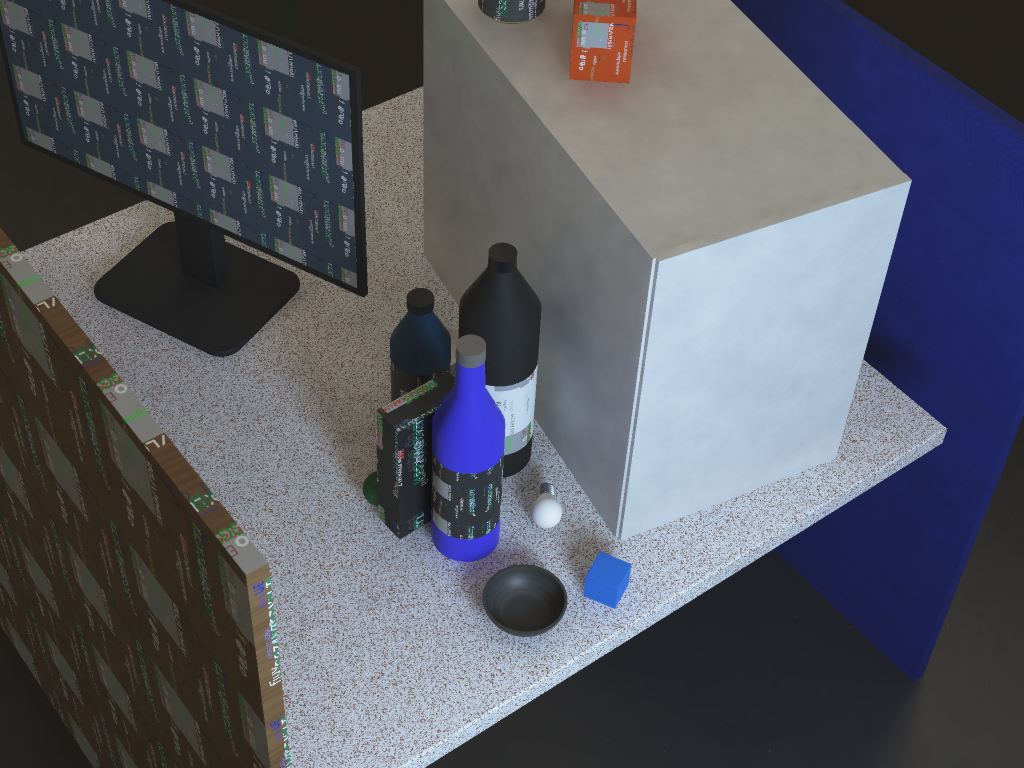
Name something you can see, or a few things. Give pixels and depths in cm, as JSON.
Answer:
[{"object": "box", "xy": [408, 455], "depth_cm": 177.5}, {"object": "bottle", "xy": [509, 346], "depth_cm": 177.7}]

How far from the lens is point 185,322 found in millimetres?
2074

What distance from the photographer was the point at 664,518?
1888 mm

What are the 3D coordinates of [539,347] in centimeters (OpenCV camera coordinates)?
(3.1, -4.2, 191.3)

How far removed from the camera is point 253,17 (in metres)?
3.657

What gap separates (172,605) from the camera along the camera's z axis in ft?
5.028

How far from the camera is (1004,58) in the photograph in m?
3.659

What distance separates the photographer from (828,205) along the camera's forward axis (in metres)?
1.635

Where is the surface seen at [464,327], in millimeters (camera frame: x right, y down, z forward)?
(-50, -60, 1785)

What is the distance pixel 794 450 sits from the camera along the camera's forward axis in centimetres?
191.8

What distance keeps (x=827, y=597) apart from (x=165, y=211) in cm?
118.2

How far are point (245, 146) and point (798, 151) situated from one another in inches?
24.47

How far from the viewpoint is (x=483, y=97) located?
1.834 m

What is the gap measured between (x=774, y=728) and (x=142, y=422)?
1.376 m

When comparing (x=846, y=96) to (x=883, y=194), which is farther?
(x=846, y=96)

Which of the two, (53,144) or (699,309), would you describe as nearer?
(699,309)

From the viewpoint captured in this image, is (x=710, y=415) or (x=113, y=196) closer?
(x=710, y=415)

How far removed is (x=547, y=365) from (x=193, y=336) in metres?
0.458
